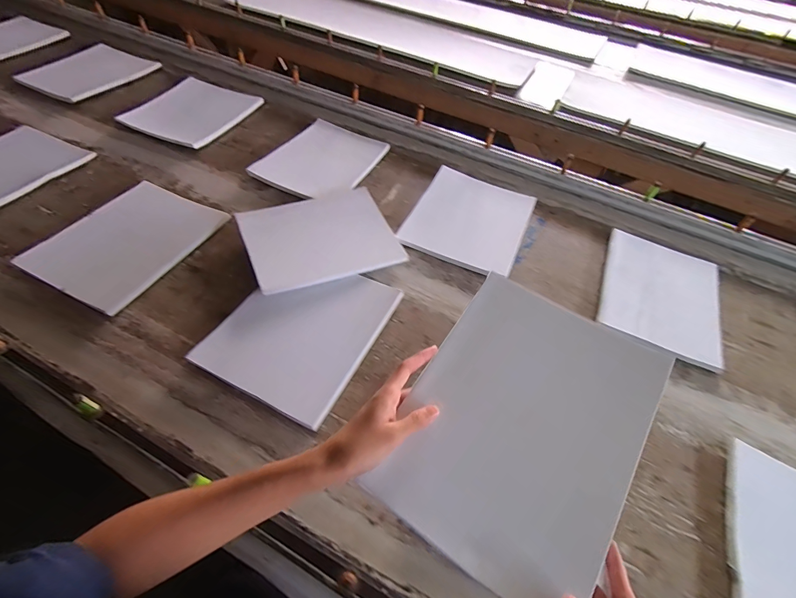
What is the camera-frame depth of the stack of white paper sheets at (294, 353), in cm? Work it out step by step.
Edge pixels: (363, 276), (276, 410)
Physical span parallel to the image plane: about 25.7 cm
Span in the image = sqrt((363 - 276)^2 + (410 - 276)^2) = 160 px
Focal length: about 370 px
Depth = focal length * physical span / span in the image = 370 * 25.7 / 160 = 59.4 cm
